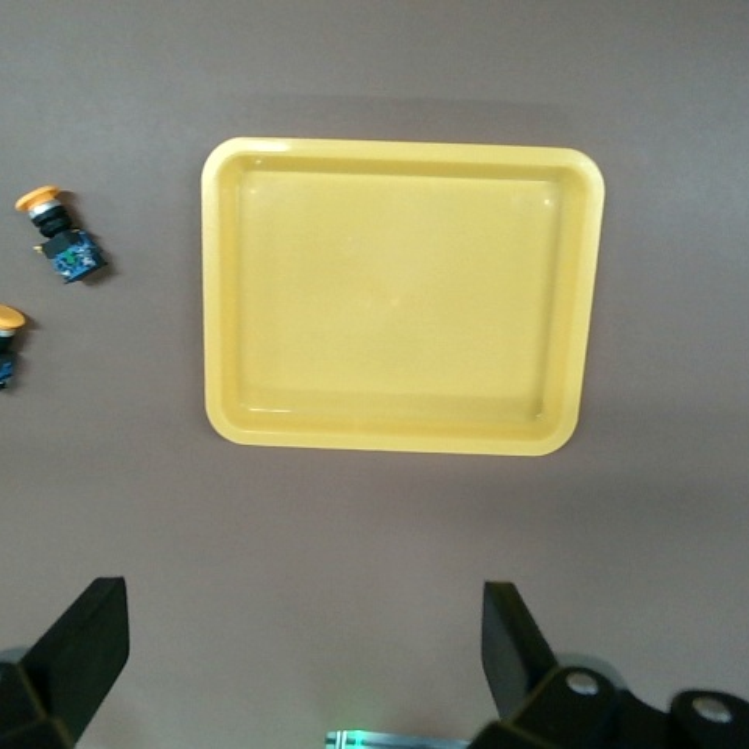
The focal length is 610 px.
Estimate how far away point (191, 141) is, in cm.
51.8
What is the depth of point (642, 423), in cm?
56.2
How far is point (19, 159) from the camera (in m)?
0.525
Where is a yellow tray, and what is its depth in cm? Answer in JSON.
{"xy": [403, 297], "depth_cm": 54.2}
